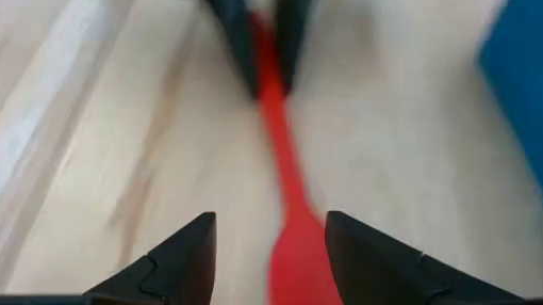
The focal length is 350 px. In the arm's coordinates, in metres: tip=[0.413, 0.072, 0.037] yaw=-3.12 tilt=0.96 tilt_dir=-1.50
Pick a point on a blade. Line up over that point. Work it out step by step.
Blade: pixel (305, 282)
Going straight down, the gripper lands at: (269, 265)
Gap right in the image ≈ 0.014 m
Gap up in the image ≈ -0.007 m
Image right, in the arm's axes = (cos(yaw), sin(yaw)) = (cos(-3.12), sin(-3.12)) = (-1.000, -0.022)
Image up, in the arm's axes = (-sin(yaw), cos(yaw)) = (0.022, -1.000)
Move = gap right · image right + gap up · image up = 0.014 · (-1.000, -0.022) + (-0.007) · (0.022, -1.000) = (-0.014, 0.007) m
New position = tip + move = (0.413, 0.072) + (-0.014, 0.007) = (0.399, 0.079) m
Length of the move = √((-0.014)² + 0.007²) = 0.016 m
Already lined up (within 0.02 m)? 0.016 < 0.02, so yes
